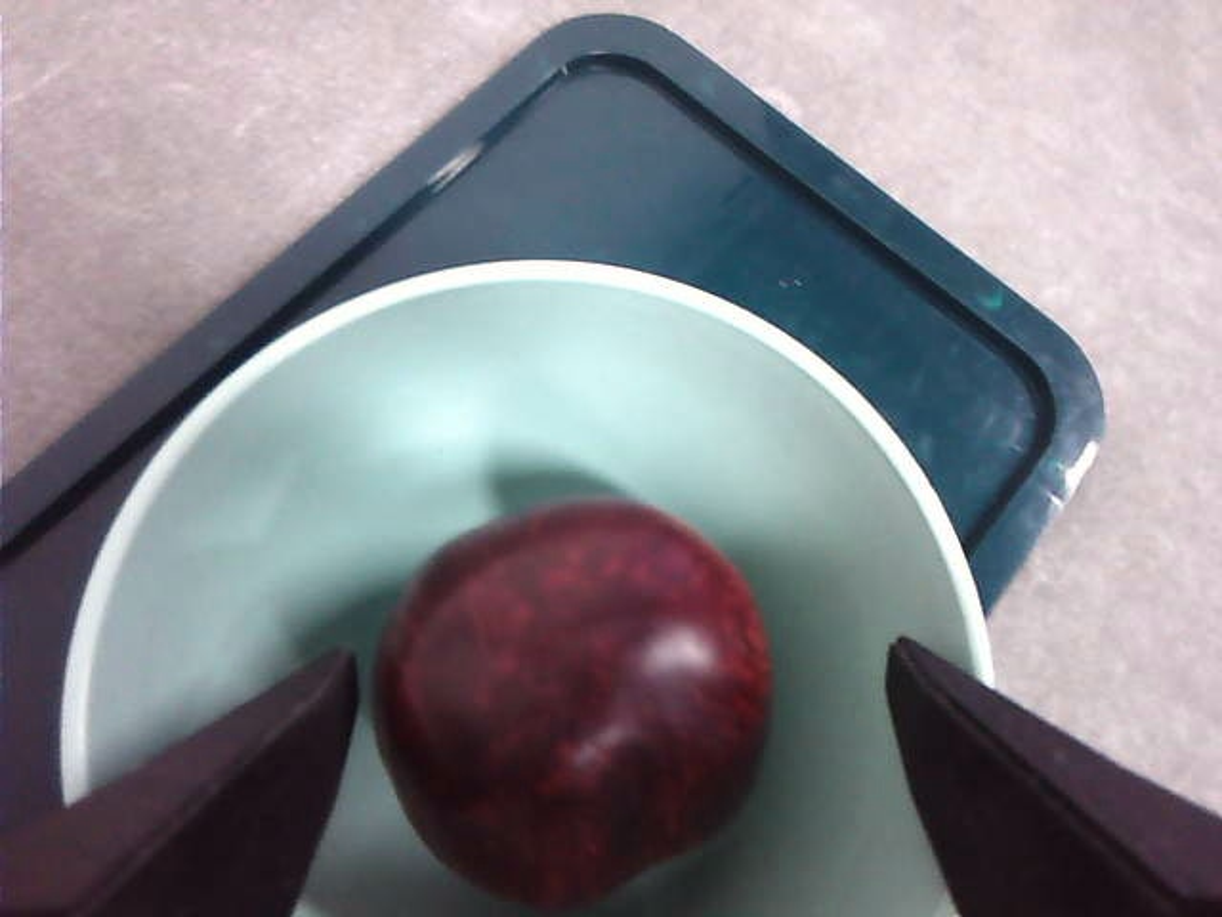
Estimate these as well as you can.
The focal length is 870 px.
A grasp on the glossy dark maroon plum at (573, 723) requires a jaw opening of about 2.2 in.
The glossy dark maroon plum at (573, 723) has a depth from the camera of 4.3 in.
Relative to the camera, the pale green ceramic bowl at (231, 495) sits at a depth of 5.0 in.
